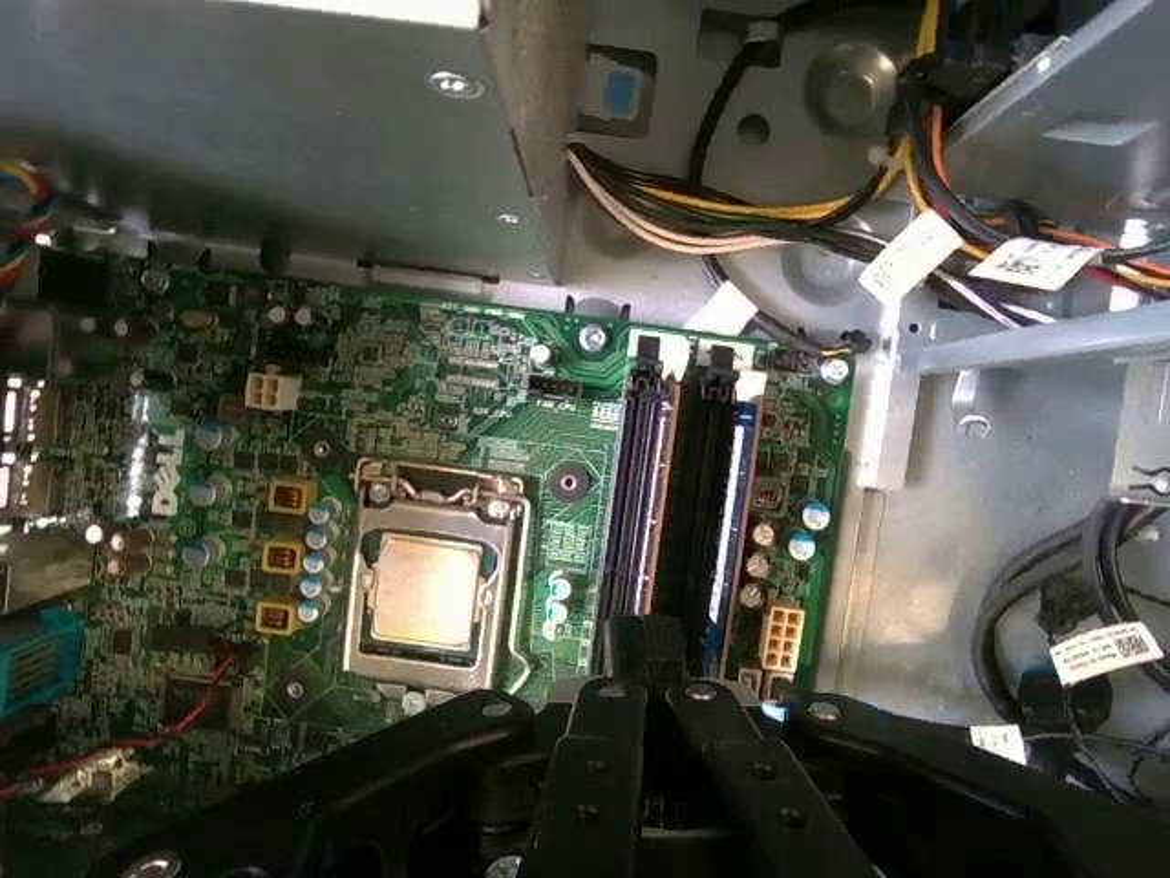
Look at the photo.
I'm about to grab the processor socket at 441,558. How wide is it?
approx. 0.049 m

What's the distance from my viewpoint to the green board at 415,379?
approx. 0.216 m

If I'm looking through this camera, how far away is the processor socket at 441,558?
approx. 0.213 m

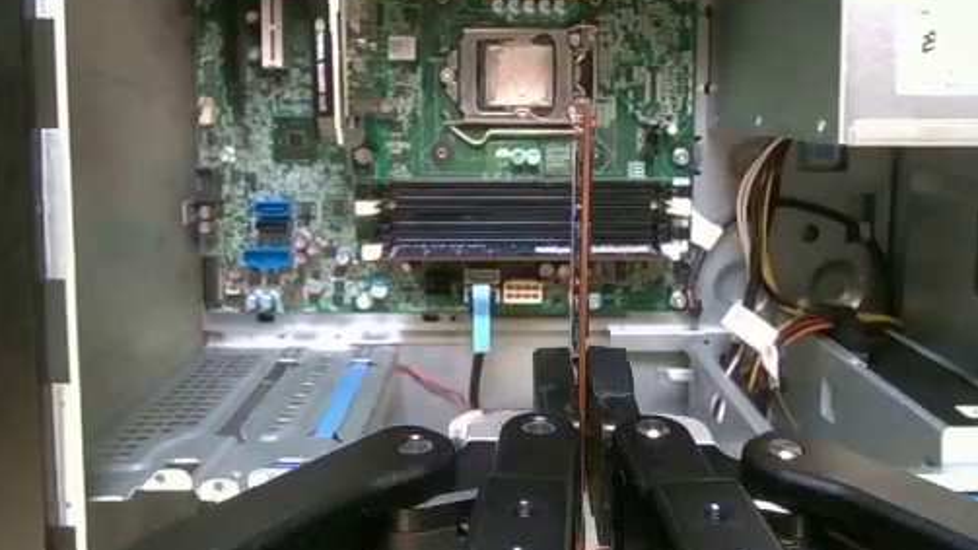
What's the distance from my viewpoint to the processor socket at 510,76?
approx. 0.374 m

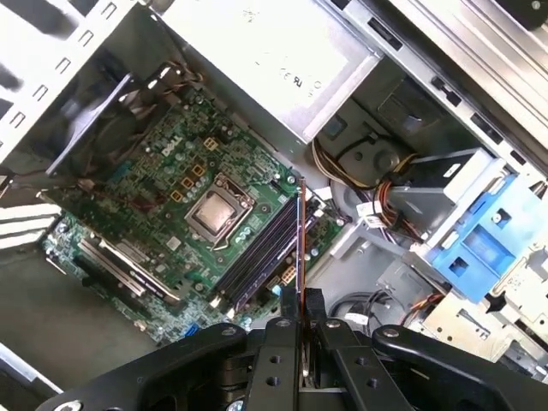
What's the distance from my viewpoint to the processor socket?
approx. 0.369 m

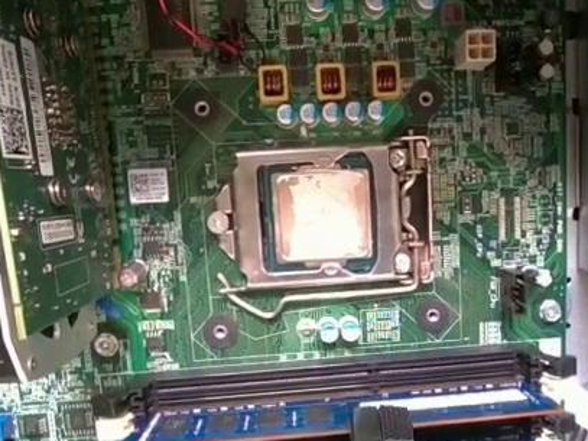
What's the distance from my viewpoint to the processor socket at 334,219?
approx. 0.192 m

